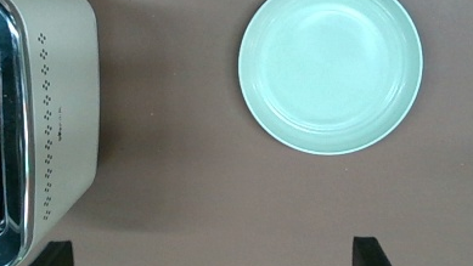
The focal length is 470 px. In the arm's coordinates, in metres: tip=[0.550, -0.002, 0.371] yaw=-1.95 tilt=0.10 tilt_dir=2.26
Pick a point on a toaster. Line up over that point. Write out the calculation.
Toaster: pixel (52, 103)
Spot straight below the gripper: (251, 72)
Error right in the picture ≈ -0.170 m
Error up in the picture ≈ -0.005 m
Picture right, in the arm's axes = (cos(yaw), sin(yaw)) = (cos(-1.95), sin(-1.95)) = (-0.370, -0.929)
Picture up, in the arm's axes = (-sin(yaw), cos(yaw)) = (0.929, -0.370)
Move = error right × picture right + error up × picture up = -0.170 × (-0.370, -0.929) + (-0.005) × (0.929, -0.370) = (0.058, 0.160) m
New position = tip + move = (0.550, -0.002) + (0.058, 0.160) = (0.608, 0.158) m
Distance to move = √(0.058² + 0.160²) = 0.170 m
Lined up before moving (within 0.02 m)? 0.170 ≥ 0.02, so no
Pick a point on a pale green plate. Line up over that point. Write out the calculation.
Pale green plate: pixel (332, 64)
Spot straight below the gripper: (251, 72)
Error right in the picture ≈ 0.090 m
Error up in the picture ≈ 0.005 m
Picture right, in the arm's axes = (cos(yaw), sin(yaw)) = (cos(-1.95), sin(-1.95)) = (-0.370, -0.929)
Picture up, in the arm's axes = (-sin(yaw), cos(yaw)) = (0.929, -0.370)
Move = error right × picture right + error up × picture up = 0.090 × (-0.370, -0.929) + 0.005 × (0.929, -0.370) = (-0.029, -0.085) m
New position = tip + move = (0.550, -0.002) + (-0.029, -0.085) = (0.521, -0.087) m
Distance to move = √((-0.029)² + (-0.085)²) = 0.090 m
Lined up before moving (within 0.02 m)? 0.090 ≥ 0.02, so no
